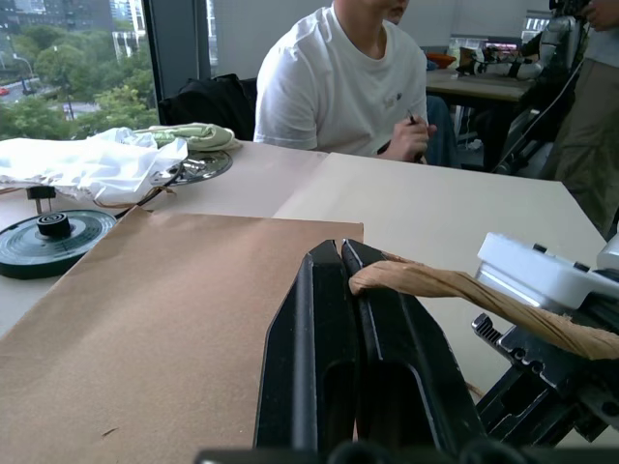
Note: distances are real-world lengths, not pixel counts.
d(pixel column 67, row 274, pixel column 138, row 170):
0.32 m.
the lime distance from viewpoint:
Not in view.
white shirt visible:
YES.
